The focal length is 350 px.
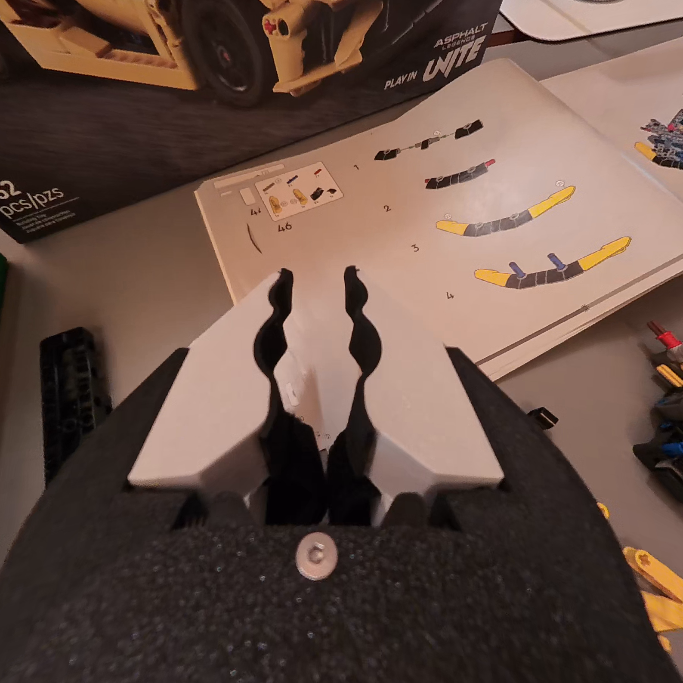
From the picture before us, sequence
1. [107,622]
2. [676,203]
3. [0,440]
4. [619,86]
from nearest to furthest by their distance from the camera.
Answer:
[107,622] → [0,440] → [676,203] → [619,86]

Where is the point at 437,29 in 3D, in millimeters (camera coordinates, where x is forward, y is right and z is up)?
(236, 69, 226)

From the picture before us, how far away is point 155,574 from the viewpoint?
49 millimetres

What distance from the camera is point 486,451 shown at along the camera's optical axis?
72 mm

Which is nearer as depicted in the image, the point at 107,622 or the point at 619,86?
the point at 107,622

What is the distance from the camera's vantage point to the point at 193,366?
0.088 meters

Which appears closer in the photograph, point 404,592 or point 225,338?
point 404,592

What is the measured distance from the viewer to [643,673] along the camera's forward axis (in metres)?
0.048

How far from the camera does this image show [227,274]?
213 millimetres

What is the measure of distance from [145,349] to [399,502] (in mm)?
182

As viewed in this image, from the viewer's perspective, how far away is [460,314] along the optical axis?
20.7 centimetres

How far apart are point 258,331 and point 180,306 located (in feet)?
0.426

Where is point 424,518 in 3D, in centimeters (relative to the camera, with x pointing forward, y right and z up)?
(6.1, 1.4, -2.9)

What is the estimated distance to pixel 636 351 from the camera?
0.679 ft

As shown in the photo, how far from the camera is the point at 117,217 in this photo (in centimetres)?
22.6

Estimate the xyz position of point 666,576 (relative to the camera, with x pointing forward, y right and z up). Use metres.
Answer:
(0.162, 0.135, -0.097)

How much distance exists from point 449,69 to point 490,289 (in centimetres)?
20.3

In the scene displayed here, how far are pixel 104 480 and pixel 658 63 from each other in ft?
1.606

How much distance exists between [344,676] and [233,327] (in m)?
0.079

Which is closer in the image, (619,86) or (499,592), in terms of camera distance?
(499,592)

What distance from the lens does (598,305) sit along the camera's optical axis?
0.192 metres

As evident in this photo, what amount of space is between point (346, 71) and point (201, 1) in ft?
0.342

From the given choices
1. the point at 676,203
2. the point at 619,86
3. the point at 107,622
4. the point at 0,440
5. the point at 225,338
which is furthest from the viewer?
the point at 619,86
